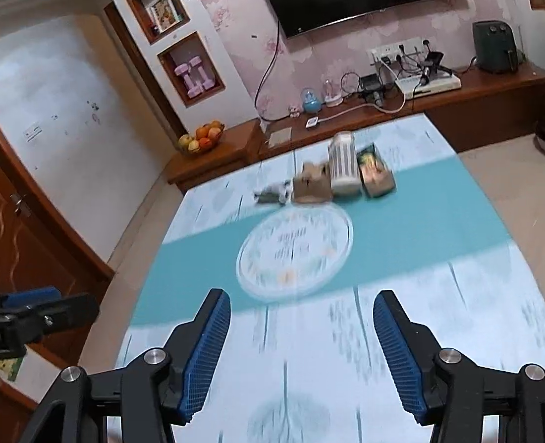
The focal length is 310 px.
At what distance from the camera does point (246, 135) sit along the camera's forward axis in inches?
60.87

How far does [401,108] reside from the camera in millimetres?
1333

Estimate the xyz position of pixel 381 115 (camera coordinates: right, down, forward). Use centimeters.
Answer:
(52.6, -52.6, 136.8)

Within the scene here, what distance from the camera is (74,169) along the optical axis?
6.735 feet

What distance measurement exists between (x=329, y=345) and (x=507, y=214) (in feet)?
3.967

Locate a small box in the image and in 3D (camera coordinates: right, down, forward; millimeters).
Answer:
[375, 175], at (174, -79, 495)

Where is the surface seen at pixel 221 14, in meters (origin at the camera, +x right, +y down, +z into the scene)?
(-0.322, -1.190, 1.455)

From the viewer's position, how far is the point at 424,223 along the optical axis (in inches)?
16.33

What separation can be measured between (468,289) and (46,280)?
2272 mm

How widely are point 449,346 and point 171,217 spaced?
90.06 inches

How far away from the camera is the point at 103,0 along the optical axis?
229.9cm

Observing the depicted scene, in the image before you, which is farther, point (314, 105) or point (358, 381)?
point (314, 105)

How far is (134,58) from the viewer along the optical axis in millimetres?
2773

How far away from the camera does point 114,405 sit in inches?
2.71

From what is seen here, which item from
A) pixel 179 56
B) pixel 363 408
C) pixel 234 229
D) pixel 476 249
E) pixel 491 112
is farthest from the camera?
pixel 179 56

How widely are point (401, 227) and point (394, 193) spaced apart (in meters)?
0.083

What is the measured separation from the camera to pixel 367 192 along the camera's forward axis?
20.59 inches

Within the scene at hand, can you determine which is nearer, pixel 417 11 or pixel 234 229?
pixel 234 229
